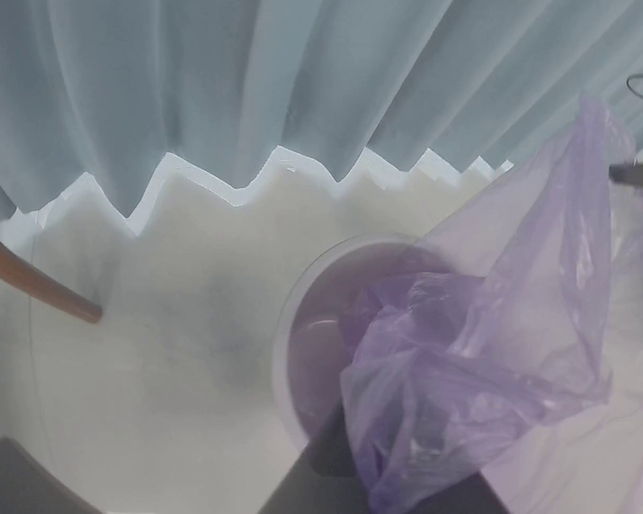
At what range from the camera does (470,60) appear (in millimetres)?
327

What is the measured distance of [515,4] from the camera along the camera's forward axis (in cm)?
22.6

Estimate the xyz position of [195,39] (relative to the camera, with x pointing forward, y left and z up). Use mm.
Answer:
(262, 164, 251)

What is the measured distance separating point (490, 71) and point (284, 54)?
33.2 cm

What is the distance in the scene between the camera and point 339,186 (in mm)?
566

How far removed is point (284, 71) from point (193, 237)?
0.962 ft

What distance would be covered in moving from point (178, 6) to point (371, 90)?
0.287m

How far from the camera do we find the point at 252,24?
22.8 cm

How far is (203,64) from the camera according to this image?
289 mm

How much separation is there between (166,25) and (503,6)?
461 millimetres

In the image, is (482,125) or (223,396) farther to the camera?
(482,125)

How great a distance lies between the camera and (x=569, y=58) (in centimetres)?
30.8

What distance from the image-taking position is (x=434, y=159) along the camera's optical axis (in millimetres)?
698

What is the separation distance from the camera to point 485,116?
1.625 feet

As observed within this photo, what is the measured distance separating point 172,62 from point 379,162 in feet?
1.561

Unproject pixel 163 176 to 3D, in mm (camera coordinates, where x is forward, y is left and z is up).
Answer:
(463, 289, 137)

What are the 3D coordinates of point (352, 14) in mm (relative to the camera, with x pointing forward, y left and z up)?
(277, -27, 314)

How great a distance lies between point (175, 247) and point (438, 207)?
56.4 centimetres

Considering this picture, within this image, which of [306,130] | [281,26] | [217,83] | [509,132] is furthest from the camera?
[509,132]

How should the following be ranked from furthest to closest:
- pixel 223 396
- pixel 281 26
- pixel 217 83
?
pixel 223 396
pixel 217 83
pixel 281 26

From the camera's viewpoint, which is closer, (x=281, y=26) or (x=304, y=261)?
(x=281, y=26)

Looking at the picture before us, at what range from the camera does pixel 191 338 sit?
391 millimetres

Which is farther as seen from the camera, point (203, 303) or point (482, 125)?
point (482, 125)
